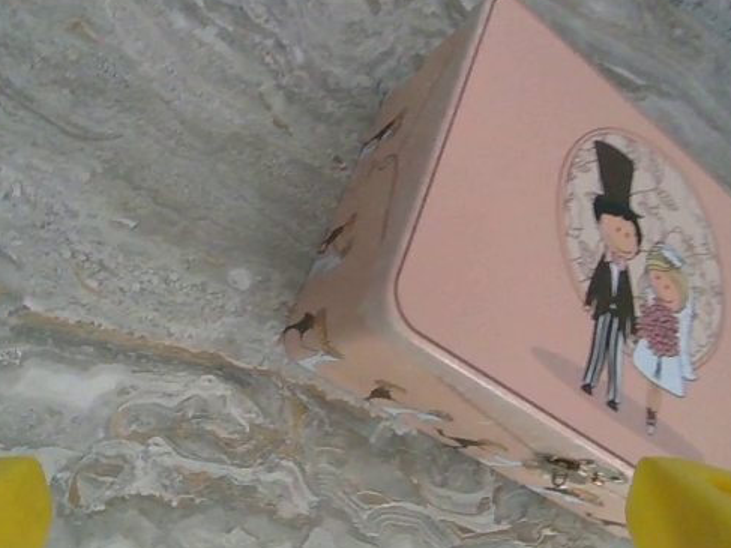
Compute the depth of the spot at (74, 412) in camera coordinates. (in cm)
20.5 cm

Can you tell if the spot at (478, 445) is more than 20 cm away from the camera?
yes

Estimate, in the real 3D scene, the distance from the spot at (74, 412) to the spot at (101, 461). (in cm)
2.1 cm

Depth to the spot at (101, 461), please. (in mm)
207 mm

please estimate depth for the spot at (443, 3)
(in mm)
379 mm

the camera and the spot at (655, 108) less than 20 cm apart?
no

